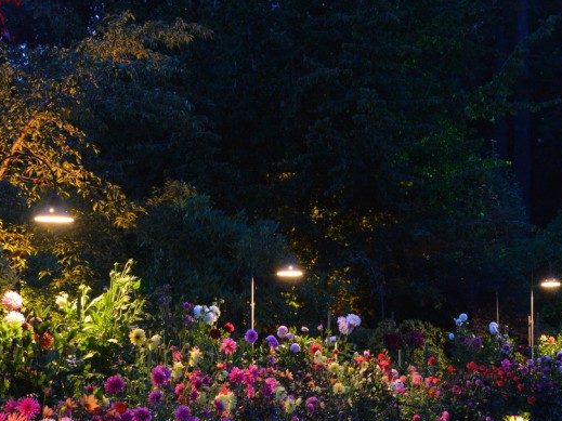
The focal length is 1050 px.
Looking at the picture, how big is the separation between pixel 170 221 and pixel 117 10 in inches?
348

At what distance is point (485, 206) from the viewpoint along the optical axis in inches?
1017

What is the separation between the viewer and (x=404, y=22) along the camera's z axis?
23218 mm

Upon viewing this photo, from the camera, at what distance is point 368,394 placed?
38.0ft

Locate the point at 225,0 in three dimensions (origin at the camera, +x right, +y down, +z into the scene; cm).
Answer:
(-110, -421, 2132)

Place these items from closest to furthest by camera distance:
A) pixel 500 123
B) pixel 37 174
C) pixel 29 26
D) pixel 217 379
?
pixel 217 379 → pixel 37 174 → pixel 29 26 → pixel 500 123

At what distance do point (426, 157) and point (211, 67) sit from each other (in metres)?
5.03

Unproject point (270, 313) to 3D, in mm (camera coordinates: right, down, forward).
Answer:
(-164, 1565, 15971)

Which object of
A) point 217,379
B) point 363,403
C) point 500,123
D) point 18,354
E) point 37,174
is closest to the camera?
point 18,354

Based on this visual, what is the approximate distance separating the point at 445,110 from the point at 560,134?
11.8 metres

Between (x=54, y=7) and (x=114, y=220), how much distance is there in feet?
32.8

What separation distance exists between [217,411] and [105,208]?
28.3 ft

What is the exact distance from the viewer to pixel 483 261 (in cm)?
2130

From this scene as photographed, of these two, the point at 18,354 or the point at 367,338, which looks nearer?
the point at 18,354

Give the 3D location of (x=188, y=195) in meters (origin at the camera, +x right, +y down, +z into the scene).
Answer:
(-1.51, -0.25, 17.35)

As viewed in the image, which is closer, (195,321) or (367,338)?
(195,321)

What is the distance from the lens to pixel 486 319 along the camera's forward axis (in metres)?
20.6

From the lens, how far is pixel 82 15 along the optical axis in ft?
93.1

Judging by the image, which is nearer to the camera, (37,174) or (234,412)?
(234,412)

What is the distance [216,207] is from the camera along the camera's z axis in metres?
20.7

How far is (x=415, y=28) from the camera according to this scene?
24.0 meters

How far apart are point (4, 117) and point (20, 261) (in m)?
2.51

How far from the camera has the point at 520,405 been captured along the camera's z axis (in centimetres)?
1439
